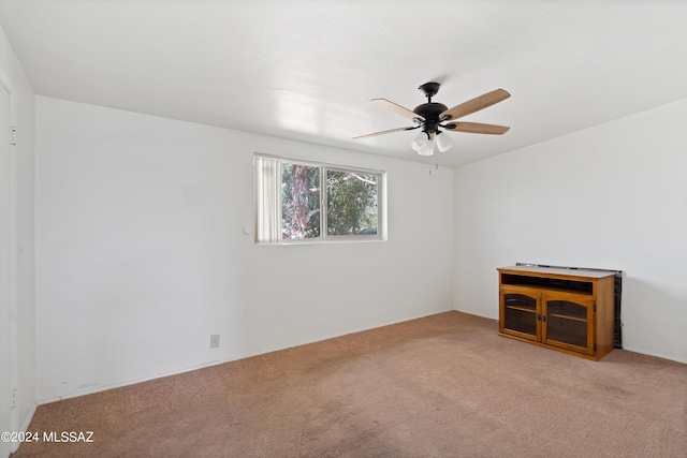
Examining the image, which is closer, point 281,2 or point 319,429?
point 281,2

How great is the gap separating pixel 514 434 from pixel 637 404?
106cm

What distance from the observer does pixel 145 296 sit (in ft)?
8.81

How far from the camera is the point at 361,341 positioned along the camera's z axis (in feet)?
11.8

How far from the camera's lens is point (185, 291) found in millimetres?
2863

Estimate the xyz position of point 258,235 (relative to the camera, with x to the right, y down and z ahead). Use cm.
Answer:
(-89, 7, 333)

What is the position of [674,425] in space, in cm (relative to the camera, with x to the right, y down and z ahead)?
(205, 122, 198)

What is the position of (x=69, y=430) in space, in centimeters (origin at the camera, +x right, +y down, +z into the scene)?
(-171, 126, 200)

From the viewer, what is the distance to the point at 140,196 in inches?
105

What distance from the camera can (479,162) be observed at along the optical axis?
4676 mm

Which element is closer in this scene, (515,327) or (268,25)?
(268,25)

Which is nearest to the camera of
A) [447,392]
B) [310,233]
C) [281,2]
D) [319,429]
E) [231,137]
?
[281,2]

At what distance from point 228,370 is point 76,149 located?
217cm

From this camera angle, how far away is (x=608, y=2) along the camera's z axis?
1.56m

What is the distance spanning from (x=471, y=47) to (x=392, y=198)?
2.57 metres

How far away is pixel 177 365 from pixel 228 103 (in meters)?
2.28

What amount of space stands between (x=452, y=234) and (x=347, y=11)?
405 centimetres

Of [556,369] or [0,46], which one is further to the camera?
[556,369]

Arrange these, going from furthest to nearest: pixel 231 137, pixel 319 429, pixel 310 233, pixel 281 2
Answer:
1. pixel 310 233
2. pixel 231 137
3. pixel 319 429
4. pixel 281 2

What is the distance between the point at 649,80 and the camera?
96.6 inches

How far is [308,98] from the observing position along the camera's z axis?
250 centimetres

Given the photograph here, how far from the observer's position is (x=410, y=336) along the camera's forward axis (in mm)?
3777

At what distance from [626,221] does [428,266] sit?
2278 mm
